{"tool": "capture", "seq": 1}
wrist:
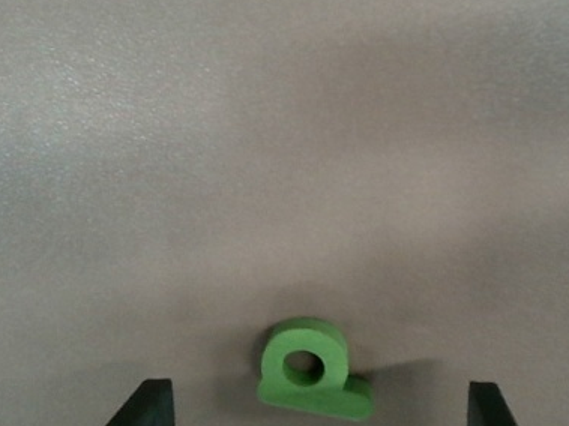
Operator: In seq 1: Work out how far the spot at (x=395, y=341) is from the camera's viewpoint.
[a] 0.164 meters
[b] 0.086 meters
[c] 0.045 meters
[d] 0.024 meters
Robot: [a]
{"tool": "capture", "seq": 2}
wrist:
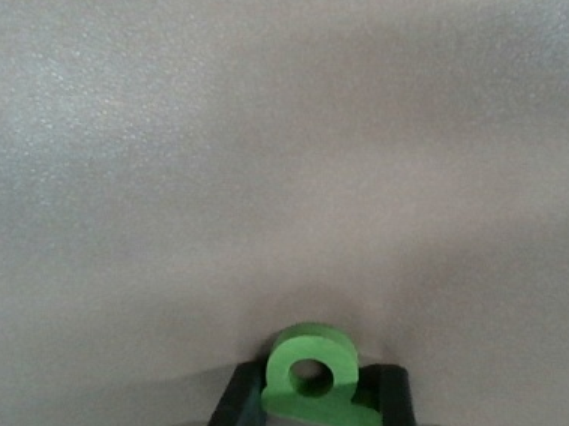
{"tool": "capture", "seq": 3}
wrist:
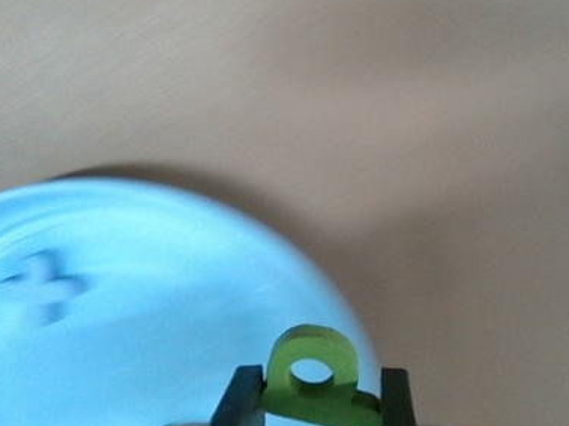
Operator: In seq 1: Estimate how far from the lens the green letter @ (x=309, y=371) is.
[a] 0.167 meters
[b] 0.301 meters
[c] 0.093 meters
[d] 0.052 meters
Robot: [a]
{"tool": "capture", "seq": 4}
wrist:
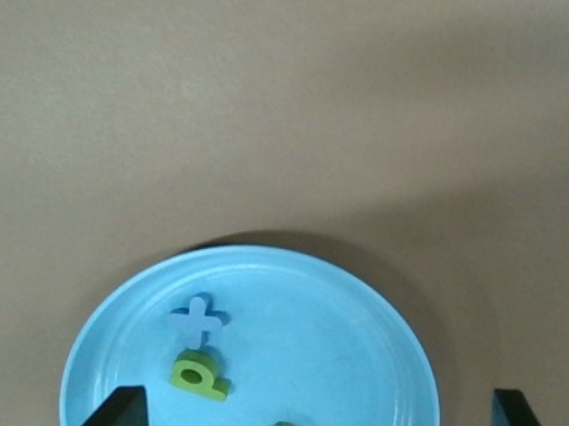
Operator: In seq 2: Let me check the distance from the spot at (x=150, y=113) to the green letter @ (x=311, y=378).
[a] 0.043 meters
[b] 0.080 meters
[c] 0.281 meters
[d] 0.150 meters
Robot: [b]
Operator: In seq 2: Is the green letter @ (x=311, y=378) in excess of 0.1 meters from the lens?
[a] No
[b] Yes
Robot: [b]
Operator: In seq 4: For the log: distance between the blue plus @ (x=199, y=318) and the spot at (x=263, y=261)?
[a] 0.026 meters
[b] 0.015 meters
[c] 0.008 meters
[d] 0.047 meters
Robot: [d]
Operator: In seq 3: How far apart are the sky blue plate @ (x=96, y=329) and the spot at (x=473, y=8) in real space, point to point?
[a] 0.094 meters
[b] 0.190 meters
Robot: [b]
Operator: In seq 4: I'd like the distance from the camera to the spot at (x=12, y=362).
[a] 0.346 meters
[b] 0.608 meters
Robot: [a]
